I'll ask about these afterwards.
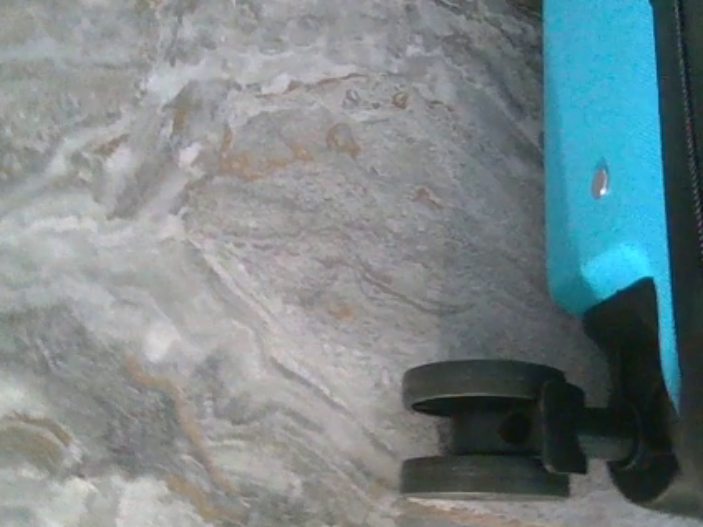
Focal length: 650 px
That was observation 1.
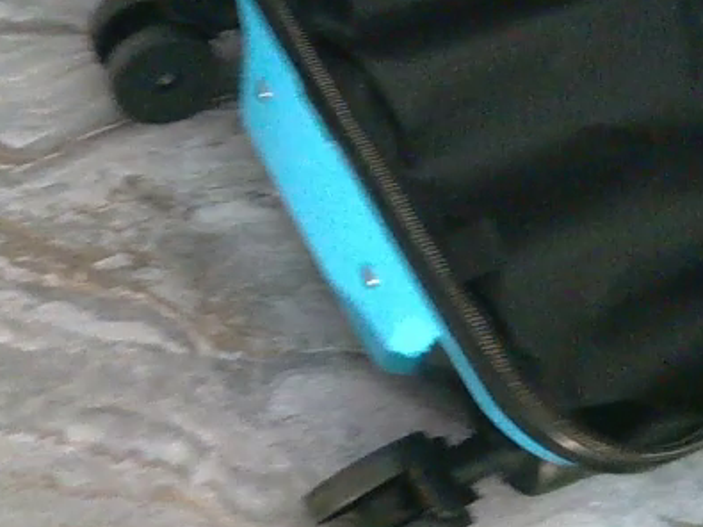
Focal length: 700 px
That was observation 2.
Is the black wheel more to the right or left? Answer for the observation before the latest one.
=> right
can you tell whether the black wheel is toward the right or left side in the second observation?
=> left
